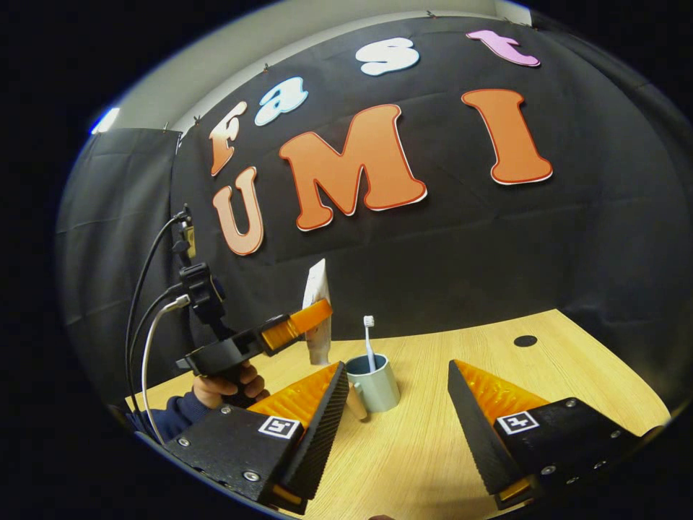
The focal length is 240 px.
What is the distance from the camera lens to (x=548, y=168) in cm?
32.5

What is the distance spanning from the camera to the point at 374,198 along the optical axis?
0.540 metres

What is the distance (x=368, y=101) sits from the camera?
1.567ft

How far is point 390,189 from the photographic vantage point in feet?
1.697

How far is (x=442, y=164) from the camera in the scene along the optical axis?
0.448 m

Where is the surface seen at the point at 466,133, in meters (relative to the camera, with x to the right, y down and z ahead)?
(0.252, -0.333, 0.398)

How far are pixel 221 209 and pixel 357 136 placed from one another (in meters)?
0.612

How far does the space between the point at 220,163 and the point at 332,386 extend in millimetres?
998

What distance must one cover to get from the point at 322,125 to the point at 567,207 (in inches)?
26.49

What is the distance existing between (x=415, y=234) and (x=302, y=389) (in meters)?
0.481

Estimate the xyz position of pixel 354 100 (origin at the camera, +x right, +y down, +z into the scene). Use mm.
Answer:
(-8, -494, 494)

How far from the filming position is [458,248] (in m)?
0.488

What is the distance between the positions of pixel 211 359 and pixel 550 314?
2.178ft

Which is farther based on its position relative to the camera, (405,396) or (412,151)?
(412,151)

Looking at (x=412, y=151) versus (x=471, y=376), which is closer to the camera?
(x=471, y=376)

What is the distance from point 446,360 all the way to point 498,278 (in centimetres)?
25.3

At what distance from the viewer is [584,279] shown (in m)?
0.338

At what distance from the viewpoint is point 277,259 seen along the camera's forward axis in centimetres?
73.2

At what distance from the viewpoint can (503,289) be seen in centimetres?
46.2

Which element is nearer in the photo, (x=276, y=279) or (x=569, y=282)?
(x=569, y=282)

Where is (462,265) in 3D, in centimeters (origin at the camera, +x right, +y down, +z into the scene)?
(26.9, 1.3, 49.4)

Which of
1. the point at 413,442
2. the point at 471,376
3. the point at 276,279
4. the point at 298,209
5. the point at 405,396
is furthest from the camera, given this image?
the point at 276,279

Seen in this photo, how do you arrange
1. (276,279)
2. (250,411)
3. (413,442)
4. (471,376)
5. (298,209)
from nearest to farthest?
(250,411)
(471,376)
(413,442)
(298,209)
(276,279)
